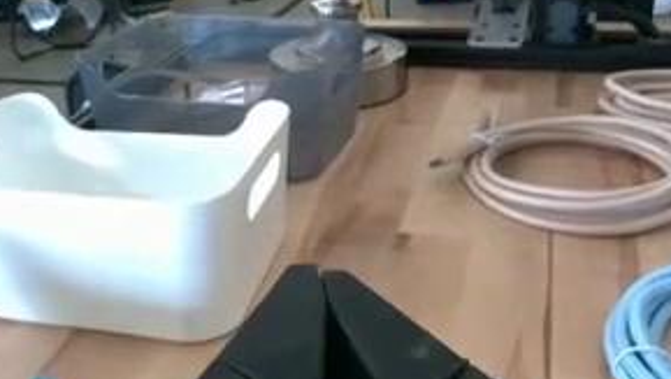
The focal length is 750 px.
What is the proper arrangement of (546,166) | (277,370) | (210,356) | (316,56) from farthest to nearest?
1. (316,56)
2. (546,166)
3. (210,356)
4. (277,370)

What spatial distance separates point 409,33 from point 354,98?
0.155 metres

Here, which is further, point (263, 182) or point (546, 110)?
point (546, 110)

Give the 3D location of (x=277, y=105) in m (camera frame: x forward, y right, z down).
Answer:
(0.414, -0.033, -0.046)

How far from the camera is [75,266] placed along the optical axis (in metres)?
0.349

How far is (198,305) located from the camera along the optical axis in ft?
1.144

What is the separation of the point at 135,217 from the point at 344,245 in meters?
0.109

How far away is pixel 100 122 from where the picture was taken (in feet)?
1.790

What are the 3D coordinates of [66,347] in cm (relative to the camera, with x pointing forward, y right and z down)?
(33.7, -12.5, 7.3)

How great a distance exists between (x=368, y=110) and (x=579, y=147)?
0.460 feet

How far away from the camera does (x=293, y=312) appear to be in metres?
0.090

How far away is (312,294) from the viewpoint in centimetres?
9.6

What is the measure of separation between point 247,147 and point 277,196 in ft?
0.111

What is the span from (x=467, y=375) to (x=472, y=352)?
0.246 metres

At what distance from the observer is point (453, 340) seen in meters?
0.321

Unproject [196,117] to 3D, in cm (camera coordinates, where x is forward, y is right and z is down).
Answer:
(52.0, -9.9, -5.0)

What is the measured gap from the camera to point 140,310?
1.150ft

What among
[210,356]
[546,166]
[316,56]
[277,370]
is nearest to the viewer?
[277,370]

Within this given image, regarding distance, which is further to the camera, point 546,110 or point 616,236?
point 546,110

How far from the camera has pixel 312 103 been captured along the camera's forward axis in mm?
512

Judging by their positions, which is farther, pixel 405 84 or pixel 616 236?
pixel 405 84

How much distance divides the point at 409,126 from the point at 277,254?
15.1 cm

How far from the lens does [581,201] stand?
1.254 feet
